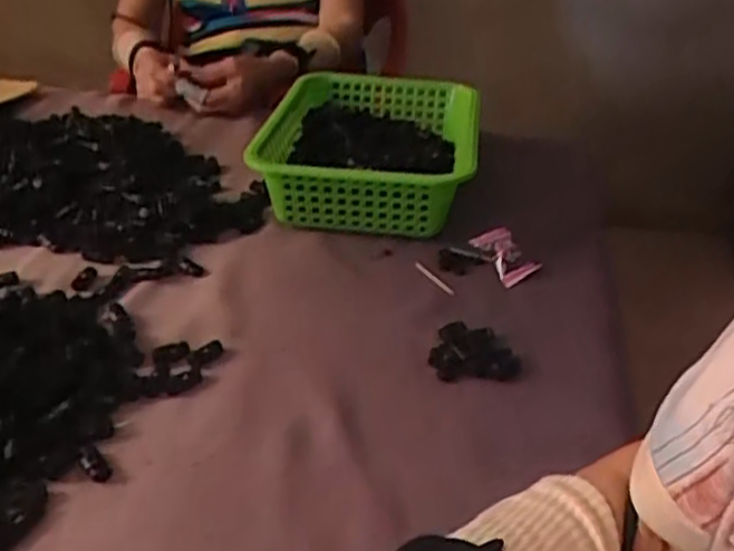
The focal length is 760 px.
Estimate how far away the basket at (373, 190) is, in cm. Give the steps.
Edge pixels: (244, 154), (477, 154)
Actual span ≈ 25.9 cm
Apparent span = 477 - 244 = 233 px
Distance from the camera = focal length * actual span / apparent span = 760 * 25.9 / 233 = 84.5 cm
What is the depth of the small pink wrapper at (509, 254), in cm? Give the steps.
Edge pixels: (487, 231), (526, 278)
Actual span ≈ 5.8 cm
Apparent span = sqrt((526 - 487)^2 + (278 - 231)^2) = 61 px
Distance from the camera = focal length * actual span / apparent span = 760 * 5.8 / 61 = 72.3 cm
